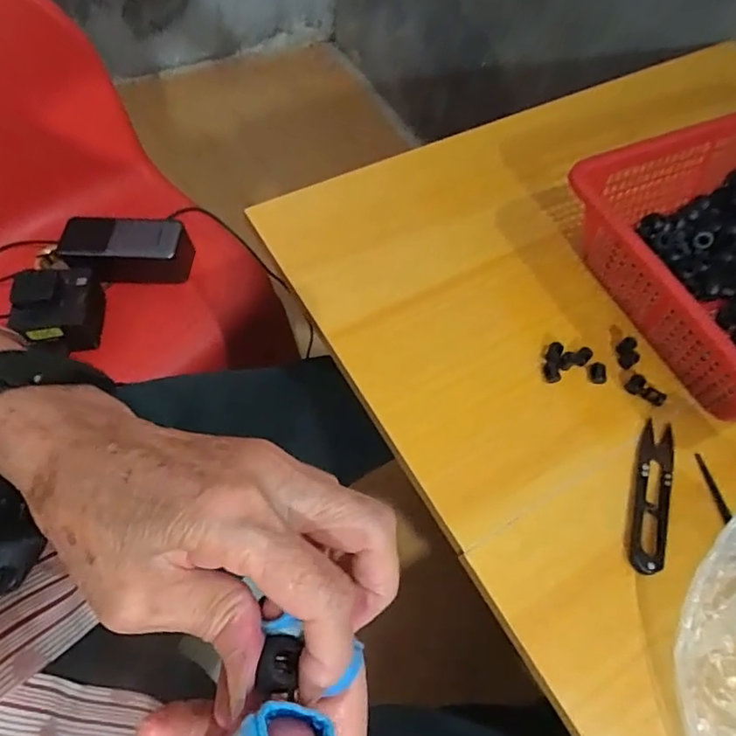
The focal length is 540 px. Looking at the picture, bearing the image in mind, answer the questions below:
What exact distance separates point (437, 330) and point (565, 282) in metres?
0.115

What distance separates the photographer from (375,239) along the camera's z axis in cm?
42.5

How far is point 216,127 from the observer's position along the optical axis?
4.245 feet

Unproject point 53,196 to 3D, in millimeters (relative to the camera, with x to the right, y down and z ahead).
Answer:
(-364, -199, 624)

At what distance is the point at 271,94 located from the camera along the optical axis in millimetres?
1298

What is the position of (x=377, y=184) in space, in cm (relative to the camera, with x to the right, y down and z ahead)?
(0.8, -15.1, 44.5)

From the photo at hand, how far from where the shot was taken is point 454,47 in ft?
3.436

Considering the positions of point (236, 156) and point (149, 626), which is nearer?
point (149, 626)

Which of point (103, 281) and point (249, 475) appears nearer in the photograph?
point (249, 475)

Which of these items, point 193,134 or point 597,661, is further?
point 193,134

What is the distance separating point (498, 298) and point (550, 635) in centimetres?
22.7

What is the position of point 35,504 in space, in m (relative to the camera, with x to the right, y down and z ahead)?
(-0.110, 0.045, 0.178)

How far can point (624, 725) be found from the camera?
28.0cm

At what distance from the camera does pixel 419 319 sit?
15.44 inches

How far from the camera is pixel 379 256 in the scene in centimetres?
41.8

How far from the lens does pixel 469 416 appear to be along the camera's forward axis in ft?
1.175

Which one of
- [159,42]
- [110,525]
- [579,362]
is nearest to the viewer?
[110,525]

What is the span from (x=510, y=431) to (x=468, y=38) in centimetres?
91.5

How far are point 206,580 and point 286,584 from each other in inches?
1.49

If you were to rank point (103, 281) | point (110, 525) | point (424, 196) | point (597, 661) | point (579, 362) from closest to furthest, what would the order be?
point (110, 525), point (597, 661), point (579, 362), point (424, 196), point (103, 281)

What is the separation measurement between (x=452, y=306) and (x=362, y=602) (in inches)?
9.95

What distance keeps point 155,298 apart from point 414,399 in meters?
0.380

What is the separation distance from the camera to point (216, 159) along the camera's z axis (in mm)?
1255
